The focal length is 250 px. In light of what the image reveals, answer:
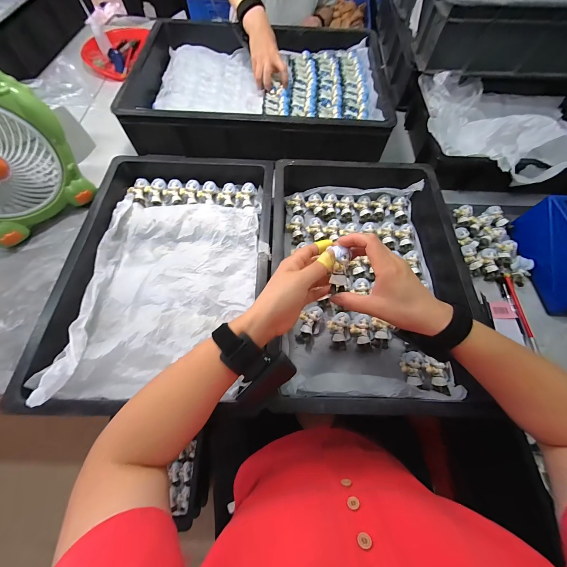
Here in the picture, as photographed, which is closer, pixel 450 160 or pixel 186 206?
pixel 186 206

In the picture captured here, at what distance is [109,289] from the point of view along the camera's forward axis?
0.404 meters

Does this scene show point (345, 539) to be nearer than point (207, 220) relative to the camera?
Yes

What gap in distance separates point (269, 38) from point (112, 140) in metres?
0.456

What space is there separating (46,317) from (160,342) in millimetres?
151

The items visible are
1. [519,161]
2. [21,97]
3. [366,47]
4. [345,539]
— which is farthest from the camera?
[366,47]

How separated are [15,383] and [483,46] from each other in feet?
3.206

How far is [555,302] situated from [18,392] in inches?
31.62

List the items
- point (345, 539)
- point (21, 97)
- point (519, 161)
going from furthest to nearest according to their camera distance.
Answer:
point (519, 161), point (21, 97), point (345, 539)

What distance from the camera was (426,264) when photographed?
45.7cm

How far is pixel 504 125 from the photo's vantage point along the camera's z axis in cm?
49.4

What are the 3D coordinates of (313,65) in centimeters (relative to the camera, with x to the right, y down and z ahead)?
(7.8, -56.5, 63.3)

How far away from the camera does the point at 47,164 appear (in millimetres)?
479

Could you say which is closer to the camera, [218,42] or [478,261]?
[478,261]

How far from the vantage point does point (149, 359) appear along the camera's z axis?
357 millimetres

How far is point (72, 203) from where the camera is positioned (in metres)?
0.492

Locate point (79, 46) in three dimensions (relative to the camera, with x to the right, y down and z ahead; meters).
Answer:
(-0.591, -0.688, 0.712)

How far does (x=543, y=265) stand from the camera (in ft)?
1.439

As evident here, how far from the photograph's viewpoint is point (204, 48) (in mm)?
659

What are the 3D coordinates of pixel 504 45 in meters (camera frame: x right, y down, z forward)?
(0.443, -0.478, 0.491)

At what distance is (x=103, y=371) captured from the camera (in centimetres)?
34.4

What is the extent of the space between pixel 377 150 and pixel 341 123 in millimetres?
103

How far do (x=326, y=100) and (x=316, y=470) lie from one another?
0.723 metres
